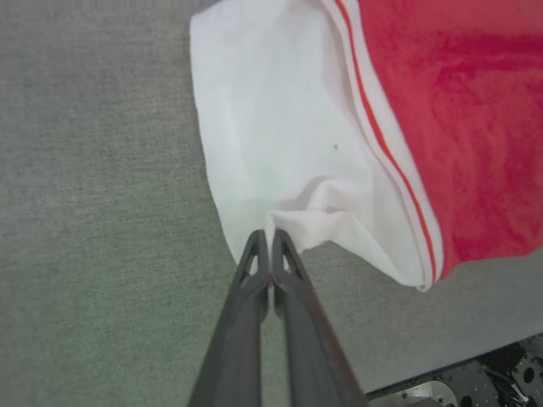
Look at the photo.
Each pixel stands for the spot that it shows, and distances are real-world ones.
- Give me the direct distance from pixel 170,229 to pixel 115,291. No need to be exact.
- 0.04 meters
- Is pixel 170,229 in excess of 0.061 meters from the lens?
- Yes
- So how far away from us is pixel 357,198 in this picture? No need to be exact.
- 0.13 meters
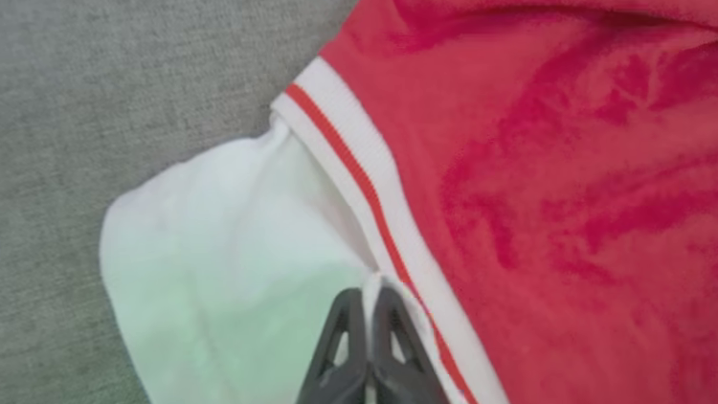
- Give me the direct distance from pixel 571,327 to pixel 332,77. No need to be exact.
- 0.11 meters
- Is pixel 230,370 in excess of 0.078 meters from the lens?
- Yes
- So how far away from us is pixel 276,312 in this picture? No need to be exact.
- 0.12 meters
